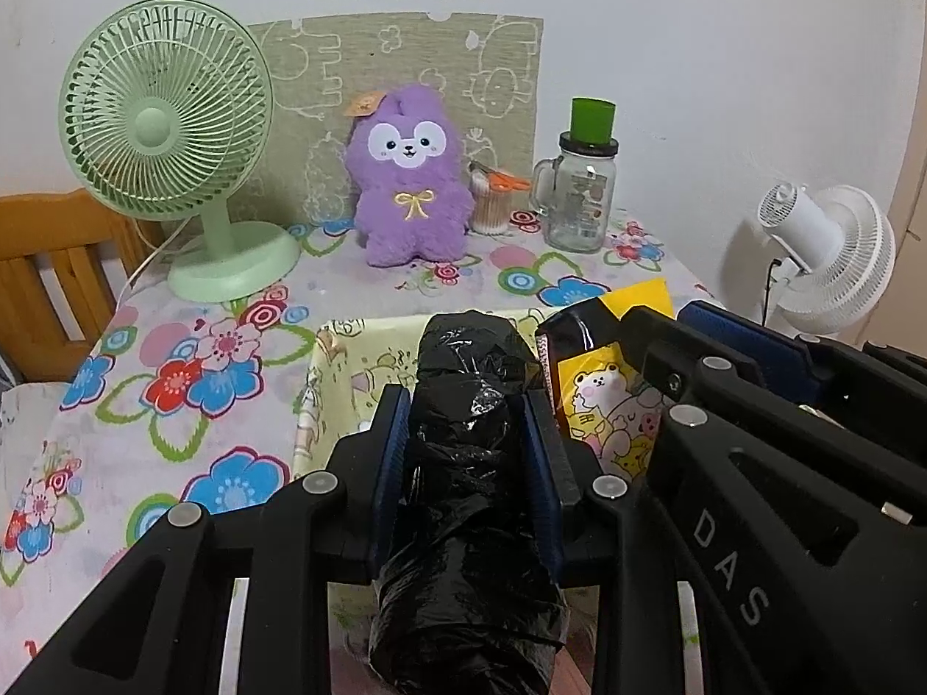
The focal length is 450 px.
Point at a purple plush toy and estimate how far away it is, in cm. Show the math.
Location: (407, 179)
Endpoints: (356, 185), (464, 167)
Size in pixels = sqrt((464 - 356)^2 + (185 - 167)^2) = 109 px
True size: about 12.9 cm
Distance from the camera = focal length * true size / size in pixels = 450 * 12.9 / 109 = 53.3 cm
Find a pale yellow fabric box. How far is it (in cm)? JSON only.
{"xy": [345, 349], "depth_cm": 27.4}
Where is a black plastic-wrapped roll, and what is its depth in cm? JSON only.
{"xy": [470, 503], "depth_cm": 8.9}
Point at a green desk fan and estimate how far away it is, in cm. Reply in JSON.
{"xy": [175, 136], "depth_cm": 31.6}
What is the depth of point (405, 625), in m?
0.065
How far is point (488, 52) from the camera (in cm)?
54.3
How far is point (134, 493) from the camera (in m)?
0.242
